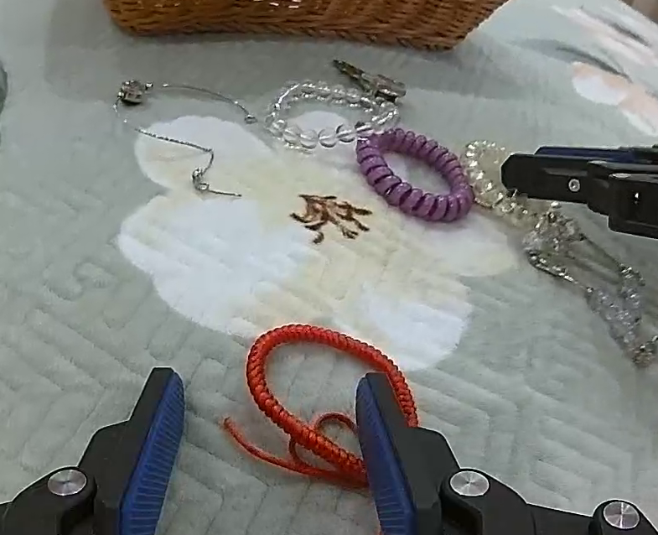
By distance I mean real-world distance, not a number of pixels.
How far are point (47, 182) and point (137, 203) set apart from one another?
36 millimetres

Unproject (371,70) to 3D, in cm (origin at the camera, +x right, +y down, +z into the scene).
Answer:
(2.6, -11.2, 28.0)

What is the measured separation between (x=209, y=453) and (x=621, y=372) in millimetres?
141

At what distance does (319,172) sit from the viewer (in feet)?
0.65

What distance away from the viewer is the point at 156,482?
89 mm

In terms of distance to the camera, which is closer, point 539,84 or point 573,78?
point 539,84

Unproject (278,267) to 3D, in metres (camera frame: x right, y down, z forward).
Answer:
(-0.015, 0.000, 0.159)

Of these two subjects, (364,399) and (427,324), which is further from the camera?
(427,324)

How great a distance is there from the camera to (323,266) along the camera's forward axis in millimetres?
164

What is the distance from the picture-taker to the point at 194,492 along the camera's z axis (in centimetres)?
10.7

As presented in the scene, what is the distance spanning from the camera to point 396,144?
22.4 cm

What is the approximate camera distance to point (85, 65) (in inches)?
8.79

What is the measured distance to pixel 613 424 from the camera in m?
0.14

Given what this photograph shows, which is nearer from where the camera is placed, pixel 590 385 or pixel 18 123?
pixel 590 385

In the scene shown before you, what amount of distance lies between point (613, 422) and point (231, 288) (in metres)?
0.13

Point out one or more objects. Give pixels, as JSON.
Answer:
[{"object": "purple coil band", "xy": [416, 173]}, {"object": "clear bead bracelet", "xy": [328, 116]}, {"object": "red cord bracelet", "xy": [328, 397]}, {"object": "thin chain", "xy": [175, 138]}]

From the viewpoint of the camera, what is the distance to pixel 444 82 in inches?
11.56

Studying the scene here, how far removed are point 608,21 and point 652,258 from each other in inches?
30.15
